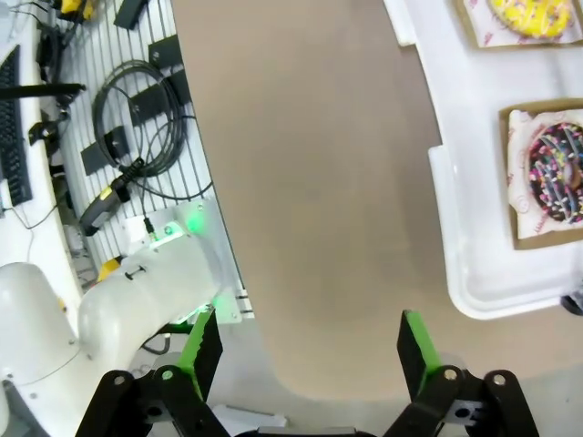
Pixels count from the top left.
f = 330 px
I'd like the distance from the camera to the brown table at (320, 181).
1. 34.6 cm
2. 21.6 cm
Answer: 1
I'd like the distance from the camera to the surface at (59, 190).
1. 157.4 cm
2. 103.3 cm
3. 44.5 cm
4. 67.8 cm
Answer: 4
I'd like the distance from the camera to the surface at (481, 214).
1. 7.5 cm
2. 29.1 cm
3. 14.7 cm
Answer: 2
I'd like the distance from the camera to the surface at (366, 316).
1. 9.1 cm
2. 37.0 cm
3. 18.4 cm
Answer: 2
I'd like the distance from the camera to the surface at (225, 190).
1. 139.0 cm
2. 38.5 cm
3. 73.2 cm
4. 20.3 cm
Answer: 2
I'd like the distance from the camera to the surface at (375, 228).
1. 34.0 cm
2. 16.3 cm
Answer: 1
